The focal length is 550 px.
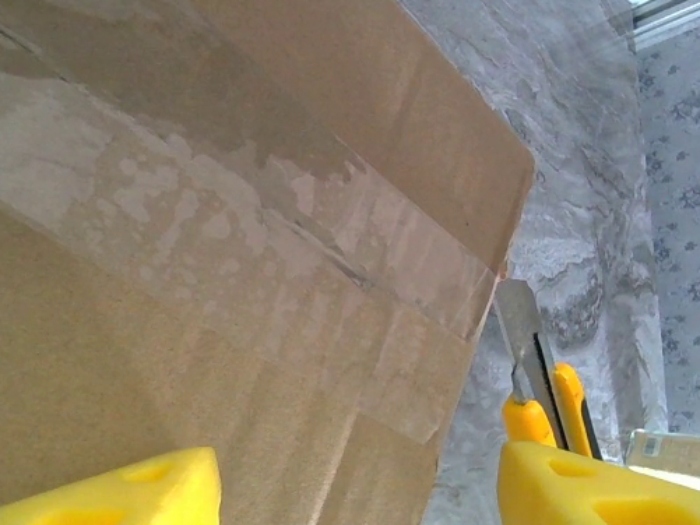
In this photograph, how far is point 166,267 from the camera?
0.317 feet

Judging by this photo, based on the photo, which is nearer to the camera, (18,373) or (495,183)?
(18,373)

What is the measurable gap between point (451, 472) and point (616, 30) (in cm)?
54.6

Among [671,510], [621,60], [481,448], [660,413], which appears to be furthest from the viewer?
[621,60]

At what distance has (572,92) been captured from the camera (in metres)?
0.55

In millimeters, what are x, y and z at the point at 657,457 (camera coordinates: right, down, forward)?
(288, 183, 509)

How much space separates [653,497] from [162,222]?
0.279 ft

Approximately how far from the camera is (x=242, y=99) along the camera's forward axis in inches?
4.33

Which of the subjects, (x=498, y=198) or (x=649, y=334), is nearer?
(x=498, y=198)

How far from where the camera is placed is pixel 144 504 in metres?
0.07

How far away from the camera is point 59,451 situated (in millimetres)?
82

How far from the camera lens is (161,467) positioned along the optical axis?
0.264ft

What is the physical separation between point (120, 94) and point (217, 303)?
4.0 centimetres

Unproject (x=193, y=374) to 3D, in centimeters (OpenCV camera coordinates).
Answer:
(-2.8, 2.0, 9.8)

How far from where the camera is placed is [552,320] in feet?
1.56

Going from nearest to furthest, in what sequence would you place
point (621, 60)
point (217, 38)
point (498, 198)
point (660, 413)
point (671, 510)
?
point (671, 510)
point (217, 38)
point (498, 198)
point (660, 413)
point (621, 60)

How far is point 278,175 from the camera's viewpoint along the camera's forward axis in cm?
11.4

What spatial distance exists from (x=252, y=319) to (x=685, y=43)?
80.0cm

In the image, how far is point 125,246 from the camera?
0.09 m

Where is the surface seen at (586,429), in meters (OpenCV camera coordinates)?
(0.073, 0.052, 0.169)

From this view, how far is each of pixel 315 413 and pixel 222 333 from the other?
27mm

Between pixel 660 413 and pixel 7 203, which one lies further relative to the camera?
pixel 660 413
